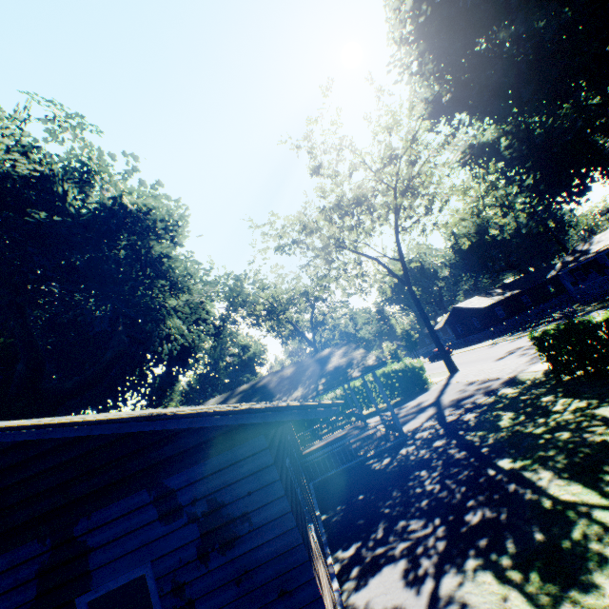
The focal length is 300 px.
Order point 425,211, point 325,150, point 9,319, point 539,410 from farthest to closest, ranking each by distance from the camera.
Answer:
point 425,211 → point 325,150 → point 9,319 → point 539,410

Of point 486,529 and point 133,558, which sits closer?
point 133,558

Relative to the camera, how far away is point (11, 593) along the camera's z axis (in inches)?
165

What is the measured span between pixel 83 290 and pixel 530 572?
19130 mm

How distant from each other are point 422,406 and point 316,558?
16429mm

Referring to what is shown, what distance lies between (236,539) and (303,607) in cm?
129

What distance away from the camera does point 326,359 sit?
18516 mm

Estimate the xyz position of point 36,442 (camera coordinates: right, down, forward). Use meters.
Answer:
(-4.17, 2.16, 4.74)

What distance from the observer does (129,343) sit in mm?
23203

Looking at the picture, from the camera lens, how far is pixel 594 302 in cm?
3341

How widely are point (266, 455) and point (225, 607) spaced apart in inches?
78.4

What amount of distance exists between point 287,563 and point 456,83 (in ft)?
97.2

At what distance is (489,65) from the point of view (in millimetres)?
21031

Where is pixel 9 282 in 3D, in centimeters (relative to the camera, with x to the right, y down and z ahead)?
(-1469, -112, 1519)

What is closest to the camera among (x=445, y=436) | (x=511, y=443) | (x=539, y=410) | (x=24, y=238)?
(x=511, y=443)

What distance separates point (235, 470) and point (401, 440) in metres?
11.6

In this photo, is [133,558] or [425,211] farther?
[425,211]

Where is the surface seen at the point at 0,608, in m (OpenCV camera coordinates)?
(-4.13, 4.13, 4.14)

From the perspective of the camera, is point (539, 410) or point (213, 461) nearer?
point (213, 461)

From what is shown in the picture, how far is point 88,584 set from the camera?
4258mm

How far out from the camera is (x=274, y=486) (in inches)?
186

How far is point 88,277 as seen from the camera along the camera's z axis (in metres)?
15.8

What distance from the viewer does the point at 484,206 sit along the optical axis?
53500 millimetres
